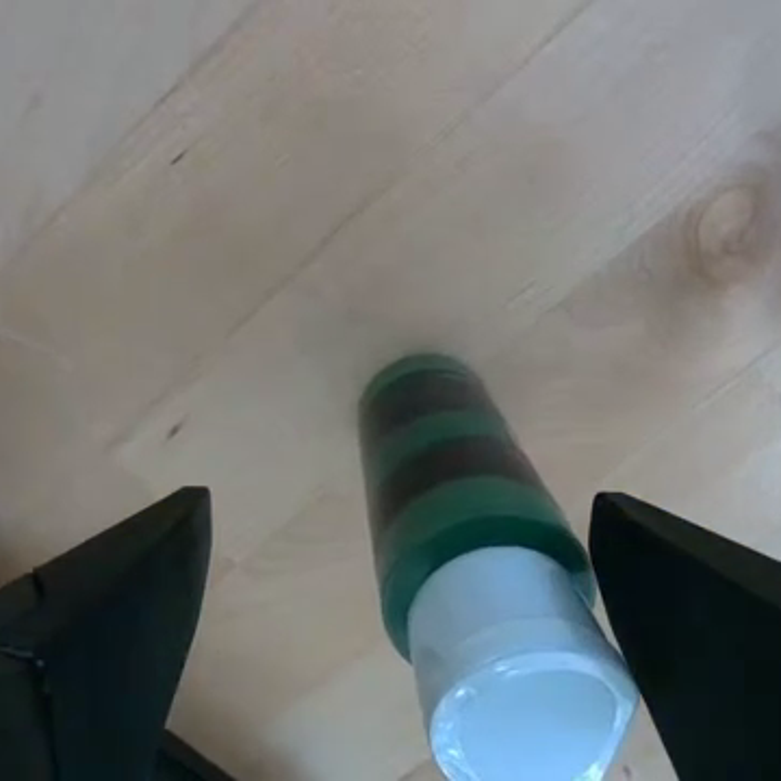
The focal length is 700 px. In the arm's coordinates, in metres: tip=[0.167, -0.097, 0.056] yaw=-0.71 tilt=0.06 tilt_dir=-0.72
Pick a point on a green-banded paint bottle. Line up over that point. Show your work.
Green-banded paint bottle: pixel (461, 500)
Spot straight below the gripper: (396, 510)
Error right in the picture ≈ 0.010 m
Error up in the picture ≈ 0.002 m
Picture right, in the arm's axes = (cos(yaw), sin(yaw)) = (cos(-0.71), sin(-0.71)) = (0.758, -0.652)
Picture up, in the arm's axes = (-sin(yaw), cos(yaw)) = (0.652, 0.758)
Move = error right × picture right + error up × picture up = 0.010 × (0.758, -0.652) + 0.002 × (0.652, 0.758) = (0.009, -0.005) m
Goal = tip + move = (0.167, -0.097) + (0.009, -0.005) = (0.176, -0.102) m
Length of the move = √(0.009² + (-0.005)²) = 0.010 m
Lined up before the move (within 0.02 m)? 0.010 < 0.02, so yes
